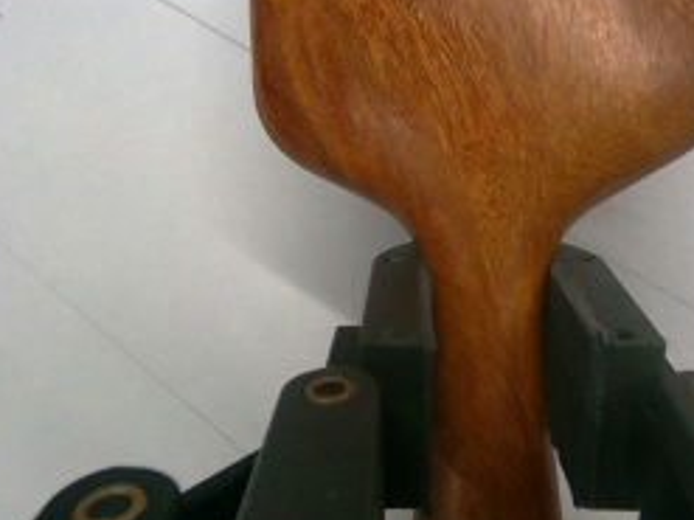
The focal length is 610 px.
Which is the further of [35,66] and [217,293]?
[35,66]

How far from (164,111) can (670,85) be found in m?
0.16

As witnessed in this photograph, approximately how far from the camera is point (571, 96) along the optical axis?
3.05 inches

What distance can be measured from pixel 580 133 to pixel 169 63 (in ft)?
0.52

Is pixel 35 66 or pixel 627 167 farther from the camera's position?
pixel 35 66

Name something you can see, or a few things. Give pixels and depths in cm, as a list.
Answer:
- hairbrush handle (493, 349): 8.4 cm

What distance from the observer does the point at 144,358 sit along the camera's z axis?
0.18 metres

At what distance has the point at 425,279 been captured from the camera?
0.09 meters

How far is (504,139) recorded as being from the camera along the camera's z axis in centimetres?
8.0

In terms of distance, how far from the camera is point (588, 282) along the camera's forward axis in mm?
83

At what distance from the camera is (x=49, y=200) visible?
0.656 feet

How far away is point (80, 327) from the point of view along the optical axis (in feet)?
0.60

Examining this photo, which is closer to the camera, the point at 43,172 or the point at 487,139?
the point at 487,139

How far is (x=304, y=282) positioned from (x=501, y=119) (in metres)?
0.10

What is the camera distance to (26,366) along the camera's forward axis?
0.610 feet

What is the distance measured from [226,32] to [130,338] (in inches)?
3.89

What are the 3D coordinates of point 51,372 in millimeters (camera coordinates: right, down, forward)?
(-82, 32, 183)

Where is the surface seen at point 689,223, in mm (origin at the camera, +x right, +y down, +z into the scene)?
(86, -9, 143)
